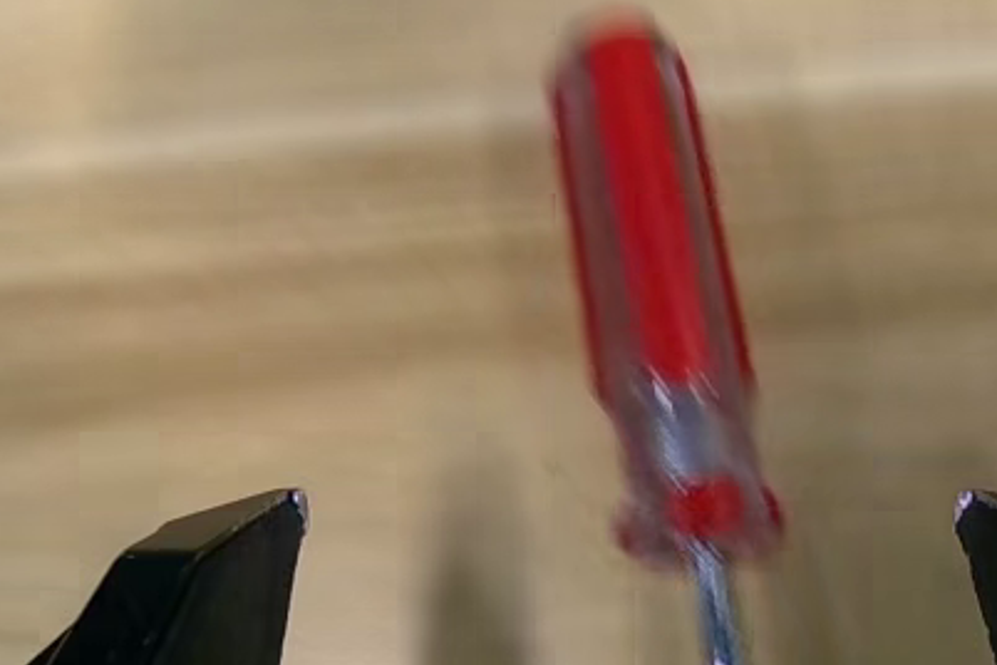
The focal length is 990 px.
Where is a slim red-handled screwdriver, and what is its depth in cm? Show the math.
Position in the image: (663, 321)
Opposite edges: (625, 546), (779, 517)
Apparent span = sqrt((779 - 625)^2 + (546 - 517)^2) = 157 px
Actual span ≈ 2.2 cm
Distance = focal length * actual span / apparent span = 990 * 2.2 / 157 = 13.9 cm
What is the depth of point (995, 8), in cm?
16.9
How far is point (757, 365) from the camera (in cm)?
14.9
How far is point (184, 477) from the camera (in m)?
0.156
